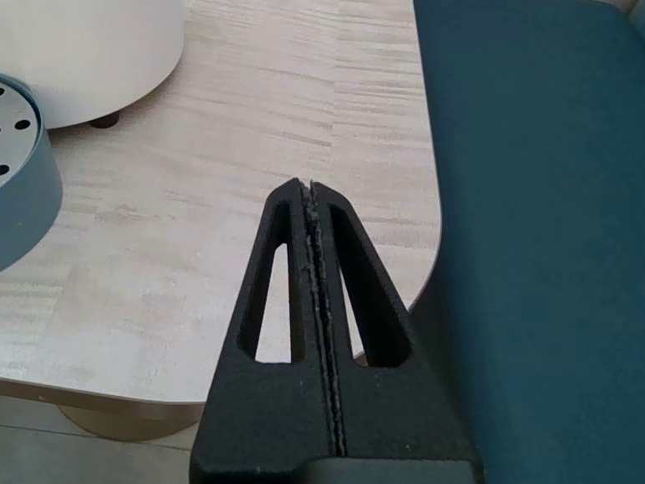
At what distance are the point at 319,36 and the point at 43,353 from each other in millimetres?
338

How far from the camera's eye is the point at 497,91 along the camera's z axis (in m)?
0.948

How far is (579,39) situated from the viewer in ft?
3.597

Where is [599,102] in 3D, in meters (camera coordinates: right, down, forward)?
(0.456, -0.233, 0.960)

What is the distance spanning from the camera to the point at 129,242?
0.935ft

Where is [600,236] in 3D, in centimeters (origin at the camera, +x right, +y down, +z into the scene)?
(35.9, -0.9, 75.8)

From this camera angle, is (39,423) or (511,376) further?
(39,423)

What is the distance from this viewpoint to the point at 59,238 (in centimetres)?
27.9

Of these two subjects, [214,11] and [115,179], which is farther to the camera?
[214,11]

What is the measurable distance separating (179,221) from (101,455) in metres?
0.805

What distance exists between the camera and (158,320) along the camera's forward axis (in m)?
0.257

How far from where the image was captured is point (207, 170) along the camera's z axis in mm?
332

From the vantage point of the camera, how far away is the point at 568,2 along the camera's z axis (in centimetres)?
119.6

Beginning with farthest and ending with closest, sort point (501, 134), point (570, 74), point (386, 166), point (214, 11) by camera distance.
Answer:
point (570, 74)
point (501, 134)
point (214, 11)
point (386, 166)

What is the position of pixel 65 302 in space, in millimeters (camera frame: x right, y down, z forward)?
(-127, 30, 254)

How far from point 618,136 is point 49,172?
882mm

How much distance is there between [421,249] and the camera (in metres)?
0.329

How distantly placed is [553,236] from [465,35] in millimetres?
498

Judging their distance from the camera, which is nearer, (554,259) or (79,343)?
(79,343)

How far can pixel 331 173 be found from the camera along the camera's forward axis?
351 millimetres

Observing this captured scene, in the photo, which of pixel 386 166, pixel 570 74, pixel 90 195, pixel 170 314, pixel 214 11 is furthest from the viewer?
pixel 570 74

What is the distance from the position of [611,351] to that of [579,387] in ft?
0.231

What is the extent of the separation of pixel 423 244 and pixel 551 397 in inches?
13.80
